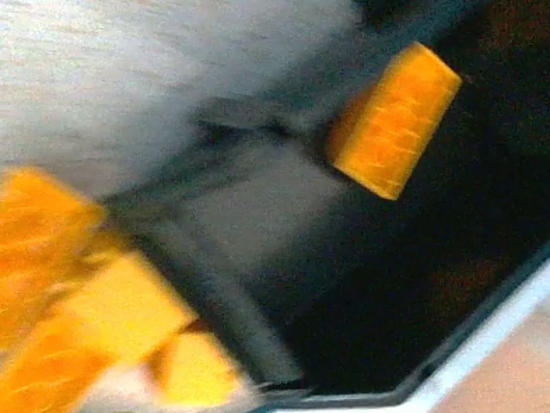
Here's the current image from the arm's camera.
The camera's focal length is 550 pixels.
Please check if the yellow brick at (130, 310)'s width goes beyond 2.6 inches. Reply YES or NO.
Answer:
NO
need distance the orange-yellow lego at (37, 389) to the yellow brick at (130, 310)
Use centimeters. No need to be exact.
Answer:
5 centimeters
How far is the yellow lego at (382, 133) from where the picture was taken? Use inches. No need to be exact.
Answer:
9 inches
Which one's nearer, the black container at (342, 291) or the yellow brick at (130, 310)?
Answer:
the yellow brick
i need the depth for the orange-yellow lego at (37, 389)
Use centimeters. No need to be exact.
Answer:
20 centimeters
